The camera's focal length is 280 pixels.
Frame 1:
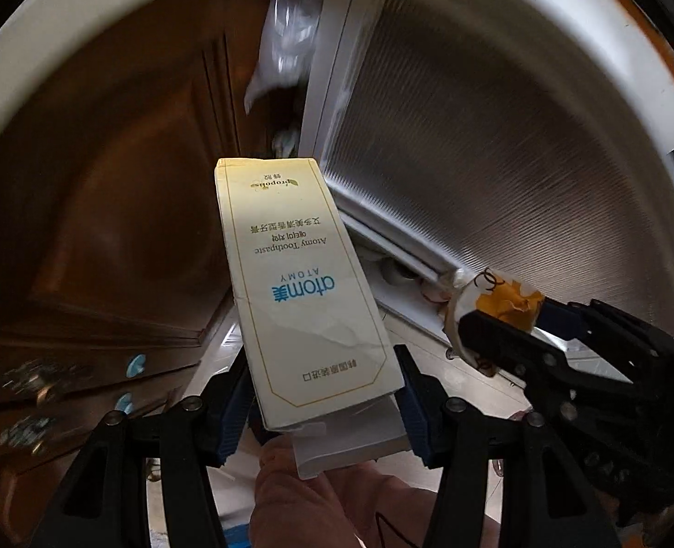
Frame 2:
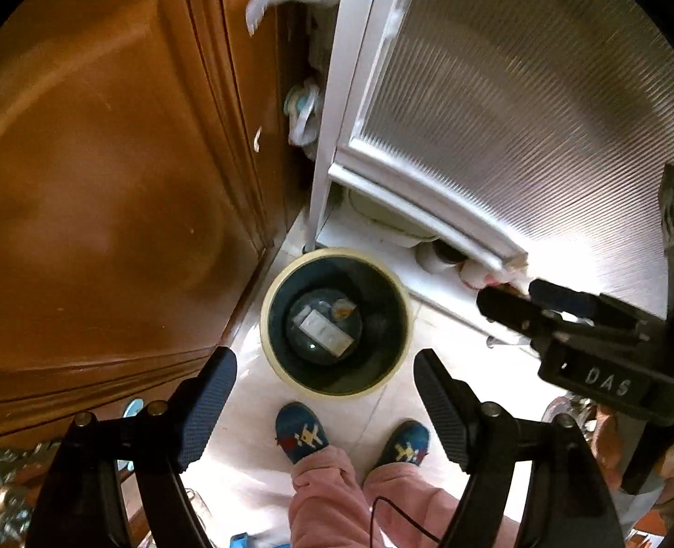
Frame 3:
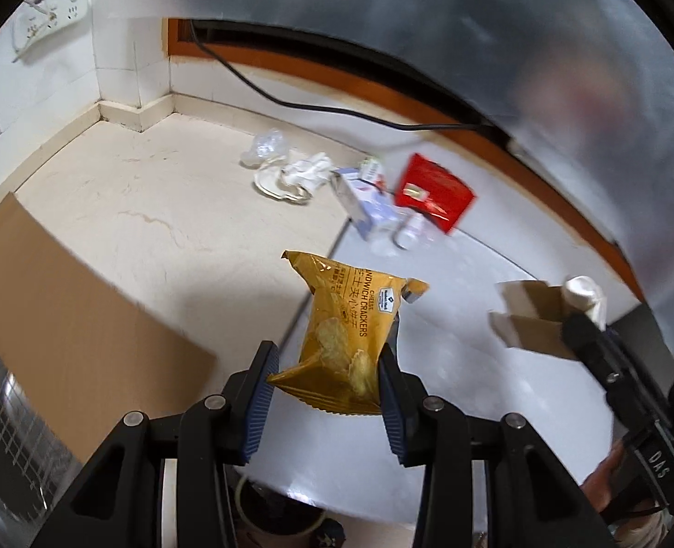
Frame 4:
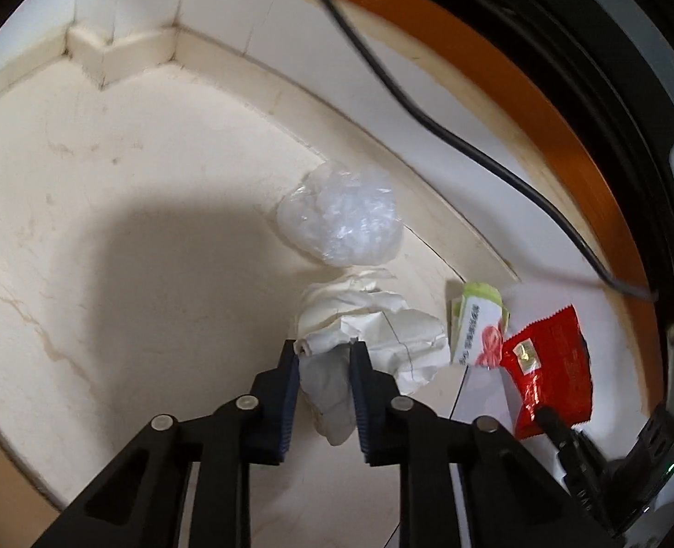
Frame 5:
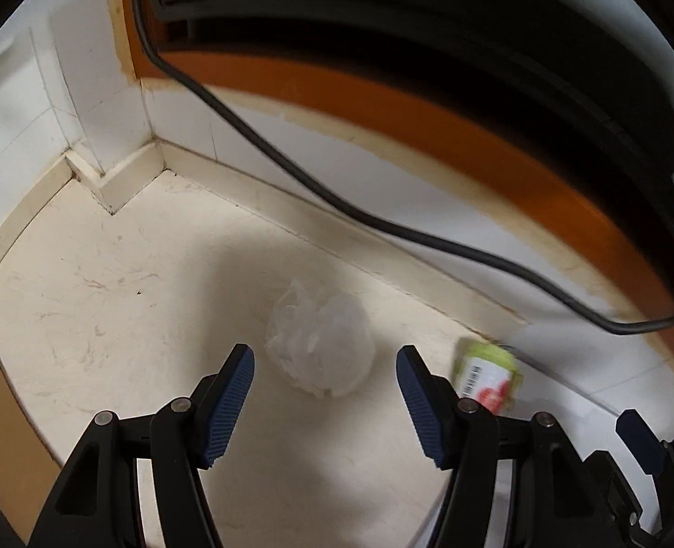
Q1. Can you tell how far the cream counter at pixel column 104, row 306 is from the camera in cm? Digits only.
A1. 18.5

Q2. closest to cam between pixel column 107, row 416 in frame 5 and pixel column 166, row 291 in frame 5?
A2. pixel column 107, row 416 in frame 5

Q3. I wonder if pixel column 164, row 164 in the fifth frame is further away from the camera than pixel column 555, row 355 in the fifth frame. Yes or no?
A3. yes

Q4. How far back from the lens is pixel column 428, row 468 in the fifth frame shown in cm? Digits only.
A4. 16.4

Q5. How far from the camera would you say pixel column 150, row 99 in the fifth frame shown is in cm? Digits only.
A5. 21.7

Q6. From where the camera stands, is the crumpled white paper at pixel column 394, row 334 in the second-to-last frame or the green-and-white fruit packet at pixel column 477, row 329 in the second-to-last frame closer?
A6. crumpled white paper

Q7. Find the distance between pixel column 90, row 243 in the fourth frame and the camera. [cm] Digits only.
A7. 10.7

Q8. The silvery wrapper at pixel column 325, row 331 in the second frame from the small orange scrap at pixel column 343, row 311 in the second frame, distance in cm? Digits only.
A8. 5.9

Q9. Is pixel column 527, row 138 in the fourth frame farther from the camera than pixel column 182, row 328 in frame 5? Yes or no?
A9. no

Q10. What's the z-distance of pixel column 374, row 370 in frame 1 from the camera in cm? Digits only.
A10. 8.8

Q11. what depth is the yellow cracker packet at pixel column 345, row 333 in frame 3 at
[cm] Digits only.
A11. 10.1

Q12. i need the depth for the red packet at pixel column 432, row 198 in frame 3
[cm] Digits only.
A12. 39.3

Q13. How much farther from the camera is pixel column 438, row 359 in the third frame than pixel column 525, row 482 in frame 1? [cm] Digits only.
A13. 24.4

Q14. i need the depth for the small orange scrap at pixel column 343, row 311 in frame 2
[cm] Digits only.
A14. 62.5

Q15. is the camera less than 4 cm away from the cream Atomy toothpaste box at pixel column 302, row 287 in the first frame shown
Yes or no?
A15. no

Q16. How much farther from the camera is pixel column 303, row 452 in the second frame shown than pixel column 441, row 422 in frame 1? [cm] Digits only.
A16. 46.9

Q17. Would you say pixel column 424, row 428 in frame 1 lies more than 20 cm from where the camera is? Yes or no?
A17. no

